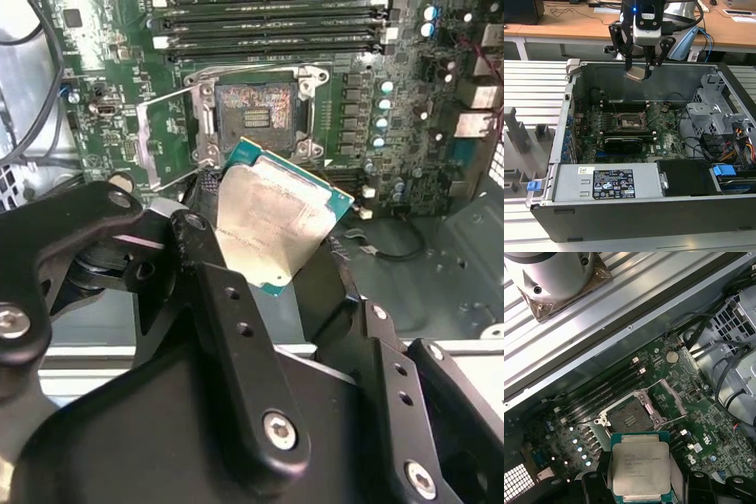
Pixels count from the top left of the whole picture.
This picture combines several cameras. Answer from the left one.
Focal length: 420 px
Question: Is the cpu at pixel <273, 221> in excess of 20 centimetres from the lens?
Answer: no

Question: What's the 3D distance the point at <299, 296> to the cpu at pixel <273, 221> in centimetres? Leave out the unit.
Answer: 2.8

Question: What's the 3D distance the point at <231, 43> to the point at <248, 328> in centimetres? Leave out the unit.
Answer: 25.3

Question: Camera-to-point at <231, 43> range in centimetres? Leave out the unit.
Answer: 27.9

